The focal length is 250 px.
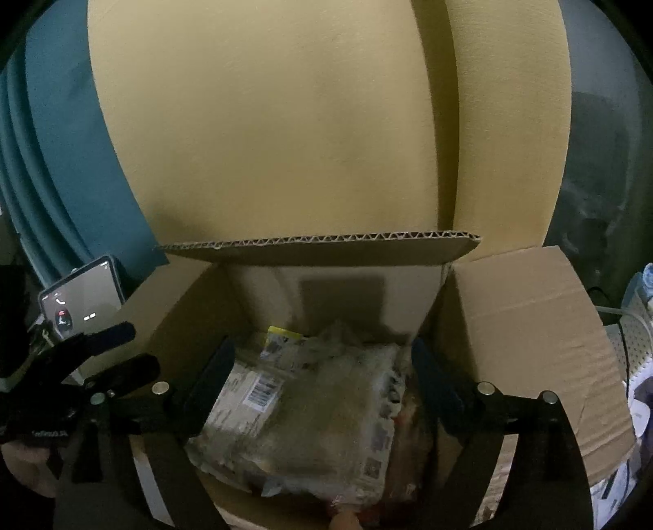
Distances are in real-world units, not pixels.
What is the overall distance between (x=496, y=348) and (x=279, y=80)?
9.49 inches

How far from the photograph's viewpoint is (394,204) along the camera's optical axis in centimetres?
21.0

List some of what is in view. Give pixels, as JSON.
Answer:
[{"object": "lit phone screen", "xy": [82, 294]}, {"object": "snack packets", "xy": [318, 408]}]

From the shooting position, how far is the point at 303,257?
0.666 ft

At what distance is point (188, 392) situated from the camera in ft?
0.22

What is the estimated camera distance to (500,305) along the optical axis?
15.2cm

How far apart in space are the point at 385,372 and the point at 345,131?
7.58 inches

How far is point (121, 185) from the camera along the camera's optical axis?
269 mm

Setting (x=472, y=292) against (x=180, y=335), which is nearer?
(x=472, y=292)

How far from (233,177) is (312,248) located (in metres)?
0.11

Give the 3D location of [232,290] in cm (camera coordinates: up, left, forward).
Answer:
(-3.2, 12.0, 31.6)

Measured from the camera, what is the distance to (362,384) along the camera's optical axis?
0.17 metres

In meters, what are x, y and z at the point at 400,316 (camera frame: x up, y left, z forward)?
(-0.057, -0.087, 0.272)

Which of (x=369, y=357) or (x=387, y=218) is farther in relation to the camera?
(x=387, y=218)

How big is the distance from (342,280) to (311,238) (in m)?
0.12

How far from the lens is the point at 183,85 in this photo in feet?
0.48

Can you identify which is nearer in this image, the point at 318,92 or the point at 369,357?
the point at 318,92

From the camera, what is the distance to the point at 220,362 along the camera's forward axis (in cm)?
9.2
